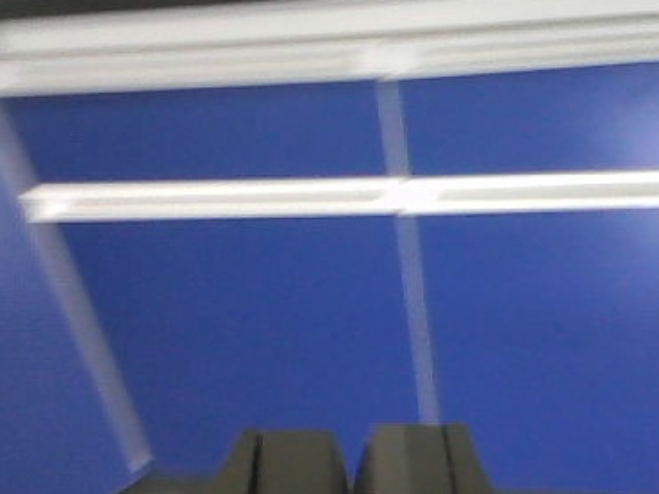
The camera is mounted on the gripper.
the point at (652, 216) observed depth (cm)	83.2
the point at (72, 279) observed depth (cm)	103.2
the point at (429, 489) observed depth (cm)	10.0
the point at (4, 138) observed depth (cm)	92.1
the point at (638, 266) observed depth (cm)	86.8
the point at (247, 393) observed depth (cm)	110.4
